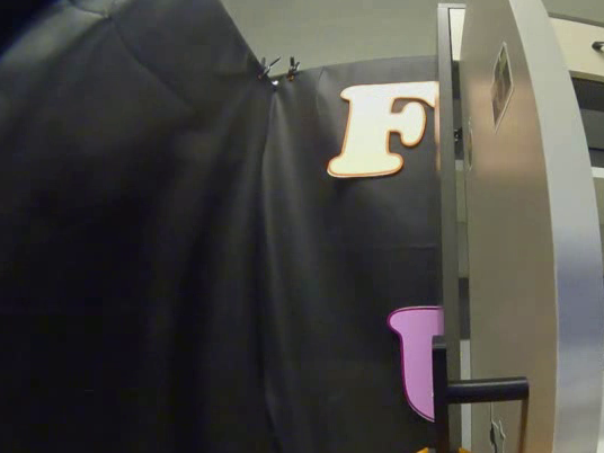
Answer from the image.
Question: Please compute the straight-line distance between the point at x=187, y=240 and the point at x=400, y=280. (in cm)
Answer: Approximately 41.8cm.

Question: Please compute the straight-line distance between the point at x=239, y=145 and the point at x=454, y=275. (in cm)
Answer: Approximately 62.1cm.

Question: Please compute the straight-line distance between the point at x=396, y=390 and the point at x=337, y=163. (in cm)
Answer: Approximately 56.3cm.

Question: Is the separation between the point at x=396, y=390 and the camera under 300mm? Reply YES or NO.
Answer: NO.

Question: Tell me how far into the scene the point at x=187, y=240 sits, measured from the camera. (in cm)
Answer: Approximately 60.0cm.

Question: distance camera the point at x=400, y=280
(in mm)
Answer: Approximately 693mm.

